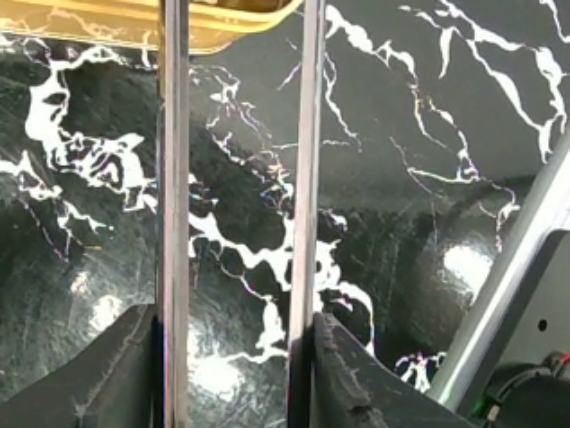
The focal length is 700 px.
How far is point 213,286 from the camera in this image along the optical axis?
27.6 cm

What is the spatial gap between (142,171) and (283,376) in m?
0.104

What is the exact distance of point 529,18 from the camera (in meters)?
0.349

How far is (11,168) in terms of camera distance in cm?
23.9

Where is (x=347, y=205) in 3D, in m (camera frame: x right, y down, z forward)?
(0.027, -0.003, 0.304)

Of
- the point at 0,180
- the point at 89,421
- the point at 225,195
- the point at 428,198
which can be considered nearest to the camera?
the point at 89,421

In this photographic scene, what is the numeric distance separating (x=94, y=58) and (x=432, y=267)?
0.575 ft

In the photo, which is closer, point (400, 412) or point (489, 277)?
point (400, 412)

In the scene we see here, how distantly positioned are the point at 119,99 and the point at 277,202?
76 millimetres

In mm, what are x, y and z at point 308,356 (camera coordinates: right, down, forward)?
(4, 27, 130)

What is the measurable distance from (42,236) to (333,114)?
0.426 ft

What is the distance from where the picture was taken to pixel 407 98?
317 mm

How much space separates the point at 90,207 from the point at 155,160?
3.0cm

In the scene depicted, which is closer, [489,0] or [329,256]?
[329,256]

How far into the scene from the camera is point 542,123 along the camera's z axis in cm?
35.6

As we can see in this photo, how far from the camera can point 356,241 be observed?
1.007ft

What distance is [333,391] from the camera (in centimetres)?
10.5

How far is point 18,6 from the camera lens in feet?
0.675

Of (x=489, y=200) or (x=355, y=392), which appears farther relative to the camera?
(x=489, y=200)

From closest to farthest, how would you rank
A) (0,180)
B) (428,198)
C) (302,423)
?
(302,423) → (0,180) → (428,198)

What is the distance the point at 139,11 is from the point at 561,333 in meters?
0.258

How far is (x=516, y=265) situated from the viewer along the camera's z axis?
13.74 inches

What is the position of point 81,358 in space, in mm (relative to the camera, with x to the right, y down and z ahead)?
(-32, 23, 109)
